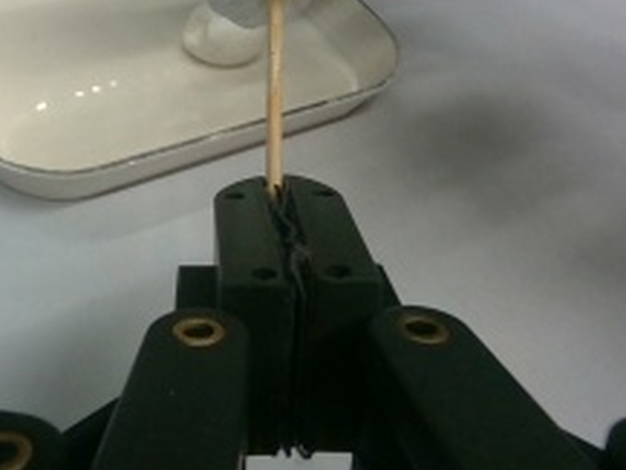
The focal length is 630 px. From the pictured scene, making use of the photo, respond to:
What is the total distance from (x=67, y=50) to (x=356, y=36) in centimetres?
10.4

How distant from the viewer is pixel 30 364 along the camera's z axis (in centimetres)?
13.7

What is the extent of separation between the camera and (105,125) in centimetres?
18.4

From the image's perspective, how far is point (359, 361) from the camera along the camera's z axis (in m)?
0.079

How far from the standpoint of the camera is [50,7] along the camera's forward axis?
207 millimetres

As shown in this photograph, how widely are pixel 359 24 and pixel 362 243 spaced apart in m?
0.163

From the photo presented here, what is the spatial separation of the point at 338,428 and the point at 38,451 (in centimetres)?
4.0

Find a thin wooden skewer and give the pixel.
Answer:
(272,82)

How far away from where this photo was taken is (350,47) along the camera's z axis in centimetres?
23.4

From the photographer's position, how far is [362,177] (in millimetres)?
207

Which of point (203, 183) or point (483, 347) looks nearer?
point (483, 347)

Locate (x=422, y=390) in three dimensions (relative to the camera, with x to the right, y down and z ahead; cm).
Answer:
(1.1, 1.5, 6.5)

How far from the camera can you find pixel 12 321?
14.1 centimetres

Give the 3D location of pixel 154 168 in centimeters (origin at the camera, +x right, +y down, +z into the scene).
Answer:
(-4.4, -1.8, 16.9)

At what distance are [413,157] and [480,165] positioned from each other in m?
0.025

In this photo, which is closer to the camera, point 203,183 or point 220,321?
point 220,321

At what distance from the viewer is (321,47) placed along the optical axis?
0.238m

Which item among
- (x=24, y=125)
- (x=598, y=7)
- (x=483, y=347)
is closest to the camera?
(x=483, y=347)
